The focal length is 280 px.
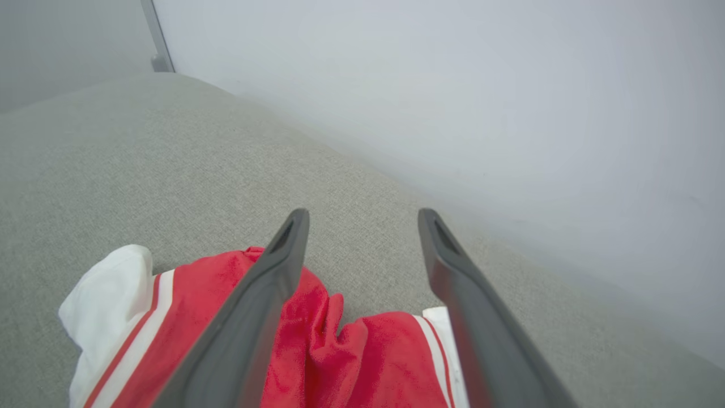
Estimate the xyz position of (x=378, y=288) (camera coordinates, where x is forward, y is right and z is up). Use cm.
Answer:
(24.6, 1.5, -7.8)

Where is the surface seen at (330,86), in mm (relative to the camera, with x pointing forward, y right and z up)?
(538, -61, 224)

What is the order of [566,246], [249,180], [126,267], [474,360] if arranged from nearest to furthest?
[474,360] < [126,267] < [249,180] < [566,246]

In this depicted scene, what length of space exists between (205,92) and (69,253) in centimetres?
31.9

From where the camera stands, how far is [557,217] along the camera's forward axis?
0.435 meters

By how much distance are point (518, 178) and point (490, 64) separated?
0.178 metres

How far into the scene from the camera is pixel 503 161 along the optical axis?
1.425 ft

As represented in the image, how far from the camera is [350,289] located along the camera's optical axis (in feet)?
0.787

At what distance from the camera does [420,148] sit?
503mm

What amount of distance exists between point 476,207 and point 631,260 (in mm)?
239

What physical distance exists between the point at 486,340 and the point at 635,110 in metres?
0.413

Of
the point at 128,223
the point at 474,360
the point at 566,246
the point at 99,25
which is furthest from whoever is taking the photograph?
the point at 99,25

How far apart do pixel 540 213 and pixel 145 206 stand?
53.6cm

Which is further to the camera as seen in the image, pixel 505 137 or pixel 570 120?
pixel 505 137

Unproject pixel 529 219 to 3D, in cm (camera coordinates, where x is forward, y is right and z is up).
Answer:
(46.2, 28.4, -3.1)

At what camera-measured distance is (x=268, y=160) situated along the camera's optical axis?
1.133 ft

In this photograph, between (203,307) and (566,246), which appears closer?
(203,307)

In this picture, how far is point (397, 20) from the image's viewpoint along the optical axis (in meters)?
0.407

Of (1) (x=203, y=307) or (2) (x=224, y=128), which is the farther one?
(2) (x=224, y=128)

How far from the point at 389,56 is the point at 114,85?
1.426 ft

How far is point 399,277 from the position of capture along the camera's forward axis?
0.258m

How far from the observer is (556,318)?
0.263 meters

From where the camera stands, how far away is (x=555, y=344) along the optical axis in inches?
9.50
